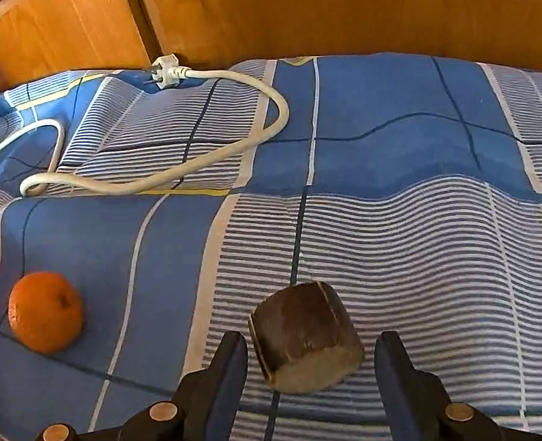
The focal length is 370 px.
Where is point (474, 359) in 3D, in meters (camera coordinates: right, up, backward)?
(0.070, -0.048, -0.108)

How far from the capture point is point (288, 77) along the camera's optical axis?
0.267 meters

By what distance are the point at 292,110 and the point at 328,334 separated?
17.0cm

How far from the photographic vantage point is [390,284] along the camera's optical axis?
0.142 m

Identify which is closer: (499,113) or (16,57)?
(499,113)

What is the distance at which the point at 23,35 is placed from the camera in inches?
12.24

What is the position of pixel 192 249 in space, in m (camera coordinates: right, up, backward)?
(-0.036, -0.013, -0.168)

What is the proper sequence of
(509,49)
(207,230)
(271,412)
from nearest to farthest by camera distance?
1. (271,412)
2. (207,230)
3. (509,49)

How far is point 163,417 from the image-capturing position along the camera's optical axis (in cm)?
7.3

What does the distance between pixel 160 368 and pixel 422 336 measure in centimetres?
10.5

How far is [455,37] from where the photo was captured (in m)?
0.257

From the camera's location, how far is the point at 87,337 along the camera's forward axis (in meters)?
0.157

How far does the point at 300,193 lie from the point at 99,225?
110 mm

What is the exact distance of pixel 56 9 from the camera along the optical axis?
290mm

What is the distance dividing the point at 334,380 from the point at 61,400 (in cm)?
12.4

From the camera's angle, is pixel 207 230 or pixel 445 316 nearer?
pixel 445 316

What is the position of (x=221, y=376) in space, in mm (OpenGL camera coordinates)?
(-14, -40, -91)

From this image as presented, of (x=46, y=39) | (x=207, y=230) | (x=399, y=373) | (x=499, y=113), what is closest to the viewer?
(x=399, y=373)

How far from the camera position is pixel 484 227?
0.139 m

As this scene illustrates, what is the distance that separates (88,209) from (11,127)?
11.87 inches

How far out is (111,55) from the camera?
328mm

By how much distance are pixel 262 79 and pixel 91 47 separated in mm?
203

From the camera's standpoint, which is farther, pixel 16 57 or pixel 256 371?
pixel 16 57
